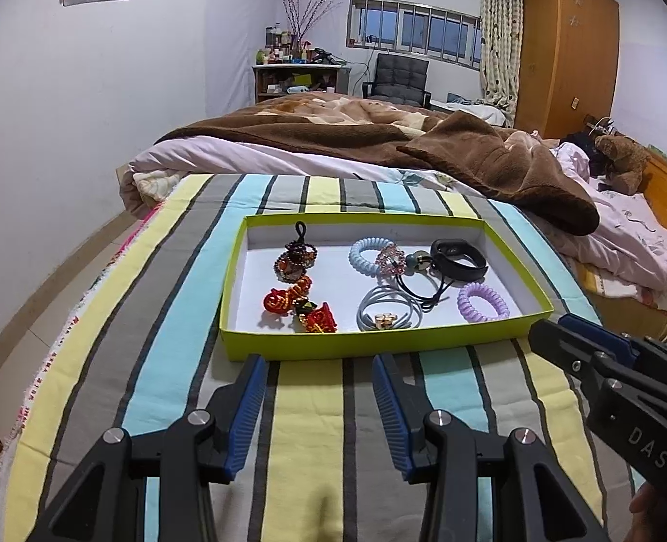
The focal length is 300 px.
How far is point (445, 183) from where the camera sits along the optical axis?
0.59m

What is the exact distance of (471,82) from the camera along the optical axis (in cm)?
202.8

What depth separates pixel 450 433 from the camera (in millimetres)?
68

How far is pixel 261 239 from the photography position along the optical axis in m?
0.30

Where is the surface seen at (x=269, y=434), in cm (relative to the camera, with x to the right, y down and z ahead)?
(-3.8, 9.9, 15.8)

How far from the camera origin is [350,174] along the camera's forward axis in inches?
22.90

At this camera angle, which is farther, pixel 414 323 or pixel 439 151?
pixel 439 151

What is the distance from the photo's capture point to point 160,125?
1.27m

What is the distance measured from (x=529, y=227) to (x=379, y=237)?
0.27 m

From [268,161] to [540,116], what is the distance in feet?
6.60

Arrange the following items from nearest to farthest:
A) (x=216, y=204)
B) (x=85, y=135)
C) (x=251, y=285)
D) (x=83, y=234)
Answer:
(x=251, y=285) < (x=216, y=204) < (x=85, y=135) < (x=83, y=234)

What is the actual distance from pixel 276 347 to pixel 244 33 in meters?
2.50

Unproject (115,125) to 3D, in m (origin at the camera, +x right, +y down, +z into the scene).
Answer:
(-0.977, -0.683, 0.970)

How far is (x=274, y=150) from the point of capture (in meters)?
0.61

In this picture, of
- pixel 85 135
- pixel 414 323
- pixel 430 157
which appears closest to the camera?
pixel 414 323

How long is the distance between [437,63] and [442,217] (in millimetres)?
2562

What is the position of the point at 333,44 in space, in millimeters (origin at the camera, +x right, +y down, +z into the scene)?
(32, -2036, 2108)

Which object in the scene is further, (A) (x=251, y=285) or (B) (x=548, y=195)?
(B) (x=548, y=195)

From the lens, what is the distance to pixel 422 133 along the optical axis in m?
0.80

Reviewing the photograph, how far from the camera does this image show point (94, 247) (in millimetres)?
1029

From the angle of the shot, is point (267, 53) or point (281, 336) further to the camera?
point (267, 53)

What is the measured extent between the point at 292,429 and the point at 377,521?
0.256ft

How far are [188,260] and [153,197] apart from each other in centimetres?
42.9
